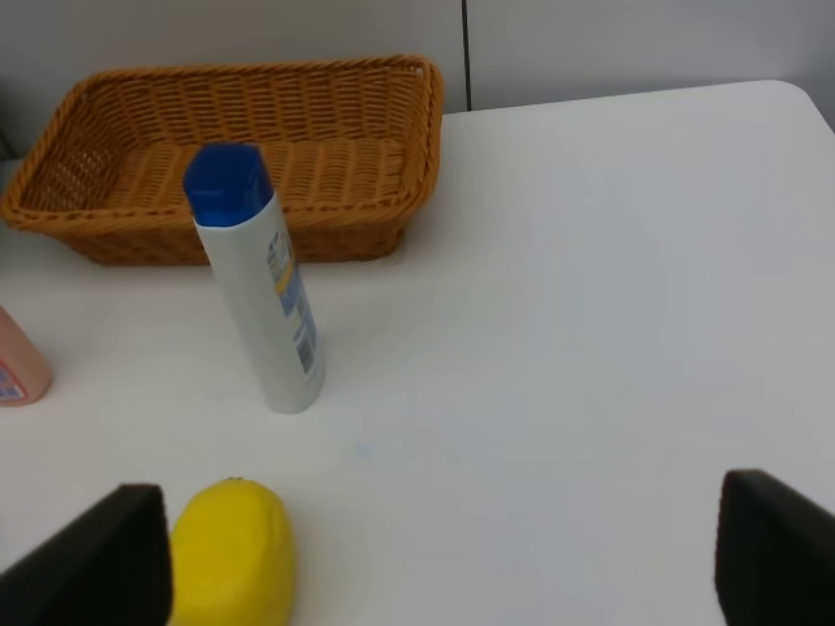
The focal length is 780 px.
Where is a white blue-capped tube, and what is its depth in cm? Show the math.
Location: (261, 287)
Edge pixels: (221, 289), (297, 263)
Apparent span = √((297 - 221)² + (289 - 263)²) = 80 px
True span ≈ 4.2 cm
Depth = focal length × true span / apparent span = 780 × 4.2 / 80 = 41.0 cm
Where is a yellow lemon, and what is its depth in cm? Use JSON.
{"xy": [235, 553], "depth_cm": 35.7}
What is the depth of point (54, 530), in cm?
43.6
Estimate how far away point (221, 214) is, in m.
0.36
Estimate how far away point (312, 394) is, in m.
0.47
